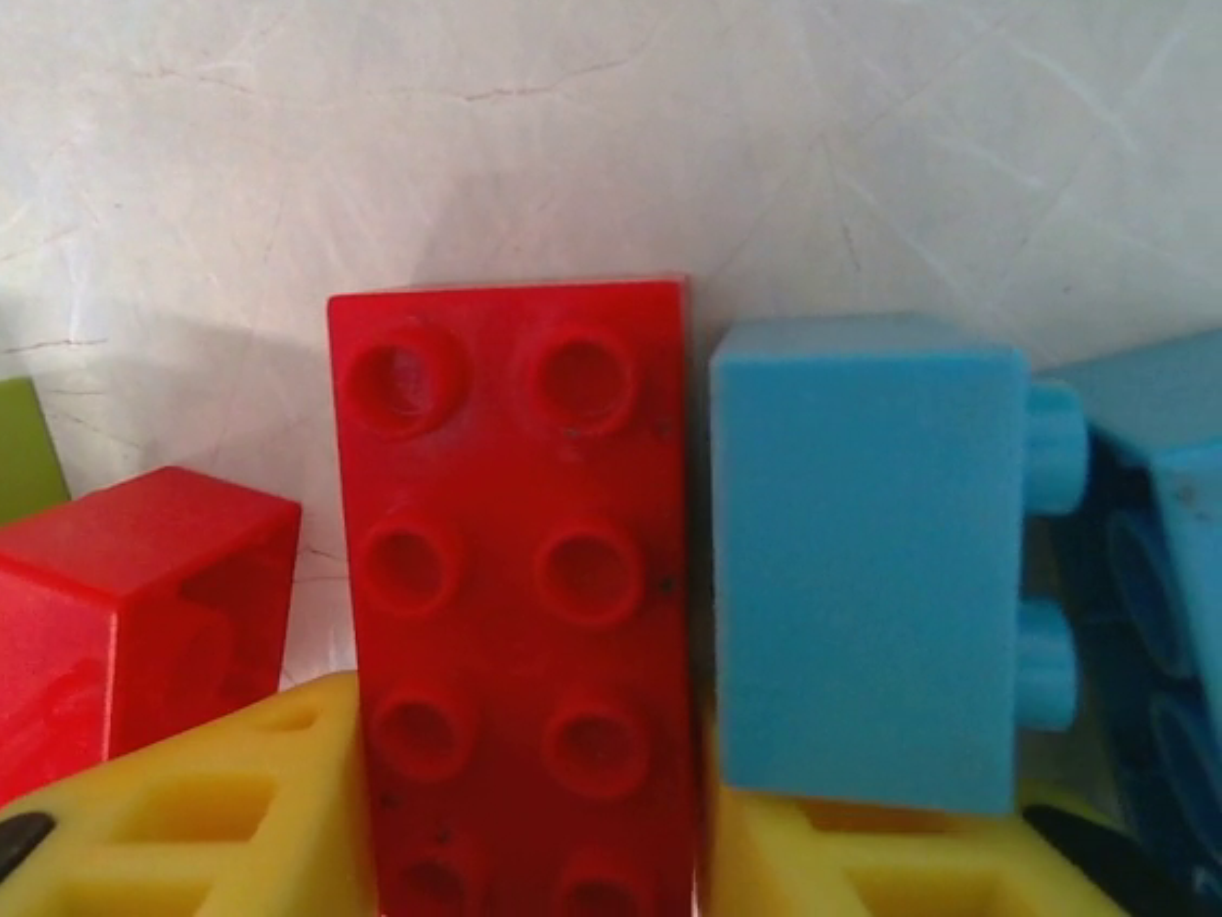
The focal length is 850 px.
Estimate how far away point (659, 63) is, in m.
0.084
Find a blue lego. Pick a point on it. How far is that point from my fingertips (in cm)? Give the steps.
Where the fingertips would meet: at (532, 721), depth ≈ 9.3 cm
Blue lego: at (887, 449), depth ≈ 5.7 cm
Ahead = object depth - fingertip depth = 5.7 - 9.3 = -3.6 cm
Right of the fingertips ≈ 2.3 cm
Down from the fingertips ≈ -3.2 cm
Distance = √(ahead² + right² + down²) = √((-3.6)² + 2.3² + (-3.2)²) = 5.3 cm
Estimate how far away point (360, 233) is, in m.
0.096
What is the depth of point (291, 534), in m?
0.103
